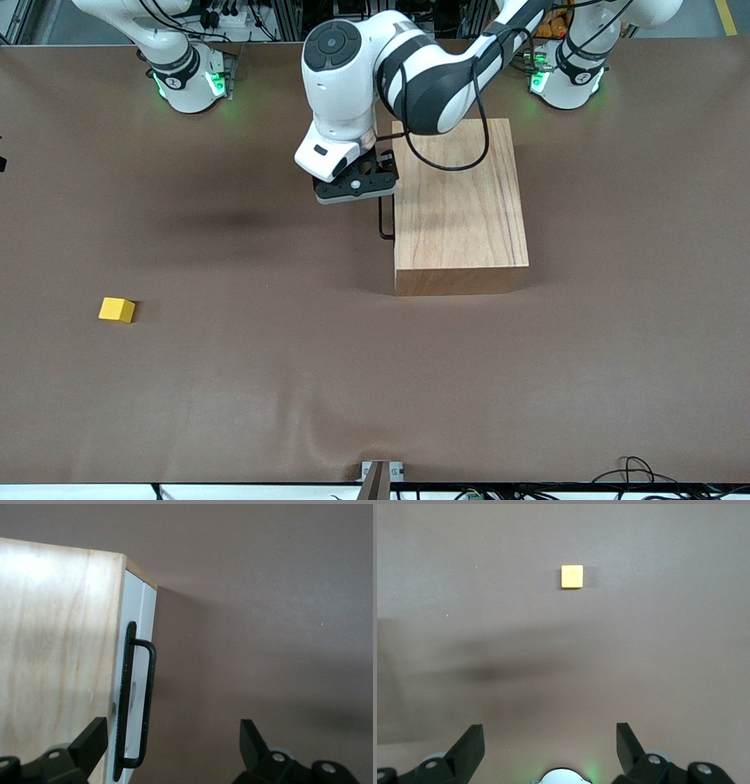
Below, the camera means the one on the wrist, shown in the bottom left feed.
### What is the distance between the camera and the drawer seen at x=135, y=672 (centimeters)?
30.0 centimeters or so.

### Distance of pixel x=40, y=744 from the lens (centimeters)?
Close to 23.1 centimeters.

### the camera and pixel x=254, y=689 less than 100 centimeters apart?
Yes.

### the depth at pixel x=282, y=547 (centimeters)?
40.6 centimeters or so.

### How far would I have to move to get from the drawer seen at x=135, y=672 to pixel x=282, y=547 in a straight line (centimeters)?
Approximately 34.0 centimeters.

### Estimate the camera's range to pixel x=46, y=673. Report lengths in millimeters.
About 223 millimeters.

